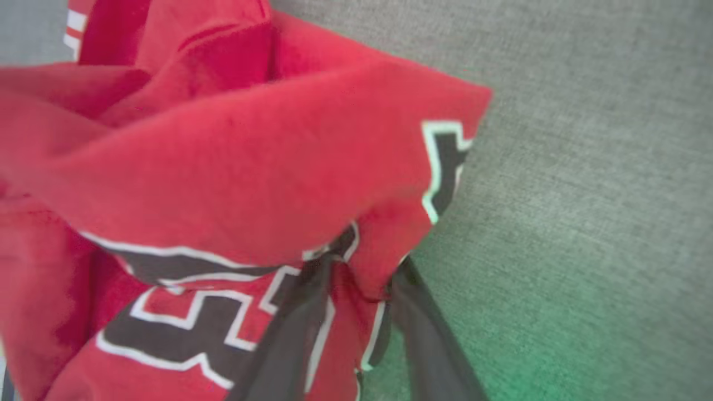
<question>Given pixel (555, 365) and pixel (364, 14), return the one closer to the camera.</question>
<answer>pixel (555, 365)</answer>
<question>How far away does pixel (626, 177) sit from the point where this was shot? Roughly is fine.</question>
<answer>3 in</answer>
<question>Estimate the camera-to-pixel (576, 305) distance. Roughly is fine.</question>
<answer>3 in</answer>
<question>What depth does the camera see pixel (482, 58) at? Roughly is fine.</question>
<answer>3 in</answer>
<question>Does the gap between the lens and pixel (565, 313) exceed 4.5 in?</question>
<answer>no</answer>
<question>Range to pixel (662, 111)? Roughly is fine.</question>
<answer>3 in</answer>
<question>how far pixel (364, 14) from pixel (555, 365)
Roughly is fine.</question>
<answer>5 in</answer>
